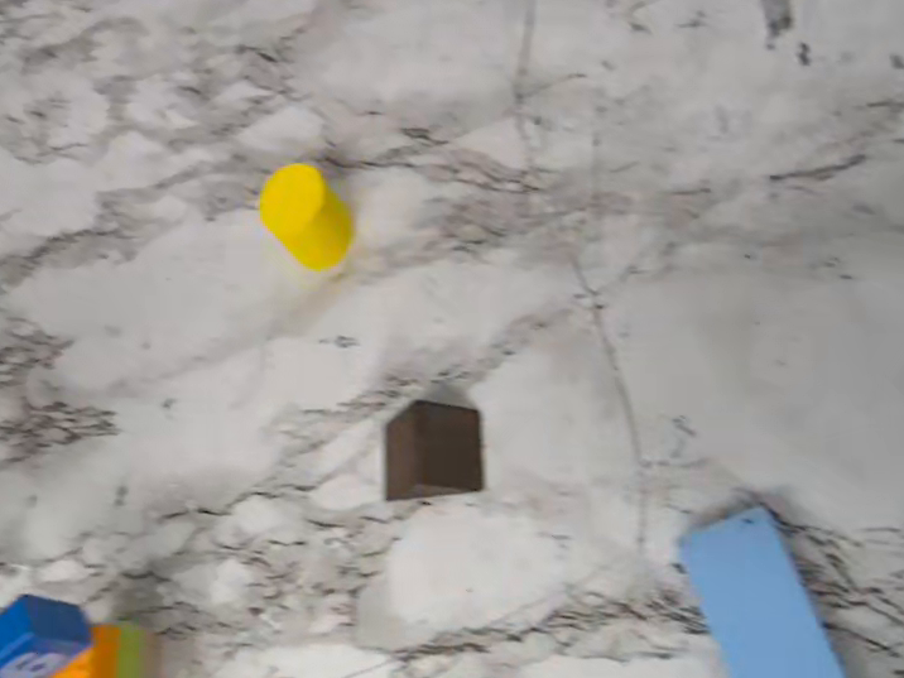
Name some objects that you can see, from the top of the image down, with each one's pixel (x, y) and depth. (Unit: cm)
- yellow cylinder: [297, 205]; 33.7 cm
- brown cube: [433, 448]; 29.9 cm

